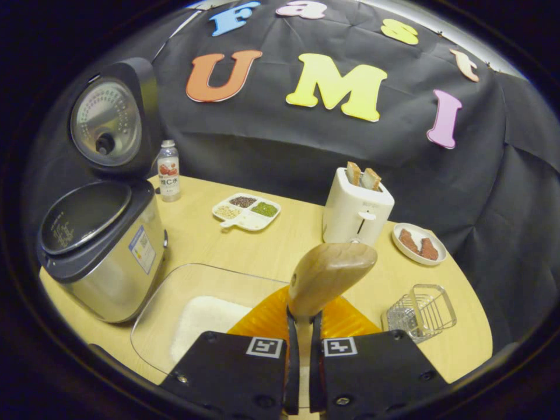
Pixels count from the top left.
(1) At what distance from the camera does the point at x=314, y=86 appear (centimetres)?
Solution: 55.0 centimetres.
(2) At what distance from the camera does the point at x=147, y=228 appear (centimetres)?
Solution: 22.3 centimetres.
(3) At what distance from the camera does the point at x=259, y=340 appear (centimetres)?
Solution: 6.3 centimetres.
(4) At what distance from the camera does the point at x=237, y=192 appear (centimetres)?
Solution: 62.5 centimetres.
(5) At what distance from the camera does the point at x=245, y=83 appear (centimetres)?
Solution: 55.4 centimetres.
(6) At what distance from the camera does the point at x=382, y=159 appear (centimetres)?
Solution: 62.7 centimetres.
